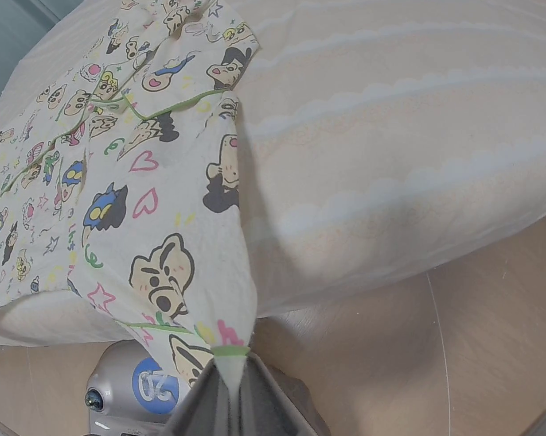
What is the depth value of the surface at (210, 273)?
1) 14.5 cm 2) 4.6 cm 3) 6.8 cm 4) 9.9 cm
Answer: 4
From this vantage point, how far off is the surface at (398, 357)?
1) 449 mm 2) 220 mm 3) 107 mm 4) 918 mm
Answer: 1
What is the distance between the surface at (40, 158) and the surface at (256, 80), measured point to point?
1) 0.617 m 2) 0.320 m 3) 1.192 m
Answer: 2
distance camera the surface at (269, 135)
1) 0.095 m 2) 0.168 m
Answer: 2
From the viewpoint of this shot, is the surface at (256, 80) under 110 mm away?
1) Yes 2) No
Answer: 2
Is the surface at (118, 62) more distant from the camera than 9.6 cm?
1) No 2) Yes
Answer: 2
